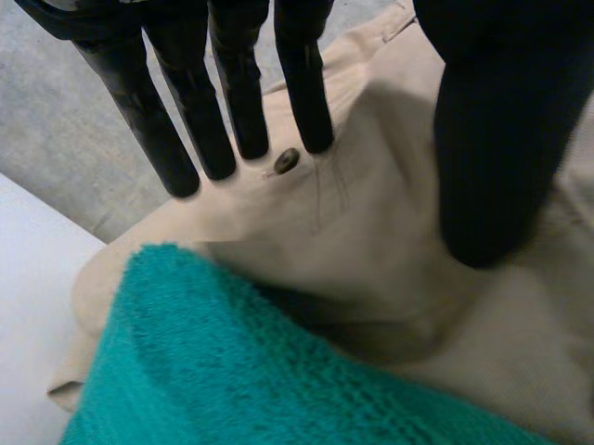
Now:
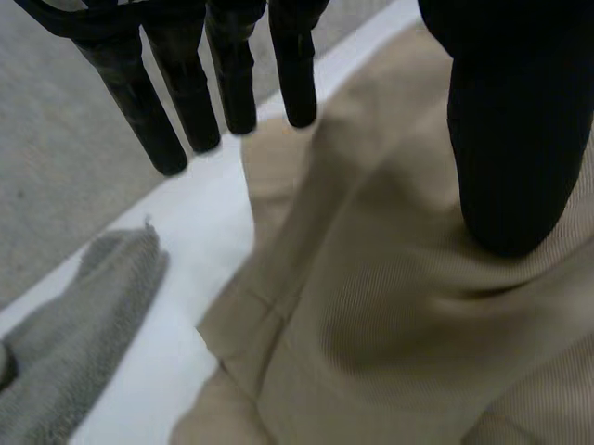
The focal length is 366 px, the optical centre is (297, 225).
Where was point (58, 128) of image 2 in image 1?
out of view
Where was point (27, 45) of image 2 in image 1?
out of view
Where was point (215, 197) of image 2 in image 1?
out of view
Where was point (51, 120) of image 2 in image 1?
out of view
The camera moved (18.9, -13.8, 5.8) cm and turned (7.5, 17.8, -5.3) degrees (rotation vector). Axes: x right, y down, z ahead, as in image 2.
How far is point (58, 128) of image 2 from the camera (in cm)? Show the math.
In image 1: out of view, so can't triangulate
Depth by eye ~ 47.5 cm
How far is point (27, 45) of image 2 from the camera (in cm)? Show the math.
In image 1: out of view, so can't triangulate
Depth by eye ~ 44.3 cm
